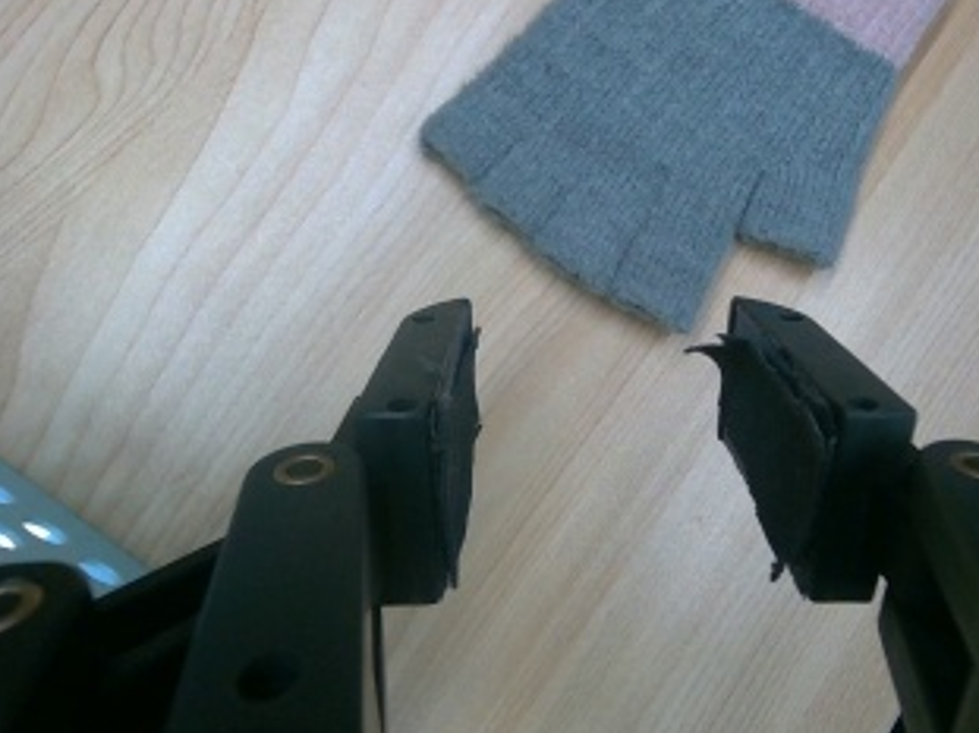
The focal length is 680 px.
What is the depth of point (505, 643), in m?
0.173
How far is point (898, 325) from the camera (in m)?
0.196
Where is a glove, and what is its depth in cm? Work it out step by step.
Location: (662, 127)
Opposite edges: (445, 160), (864, 160)
Size in pixels = 864 - 445 = 419 px
Real size ≈ 12.0 cm
Distance = focal length × real size / size in pixels = 680 × 12.0 / 419 = 19.5 cm
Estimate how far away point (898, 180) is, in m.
0.203
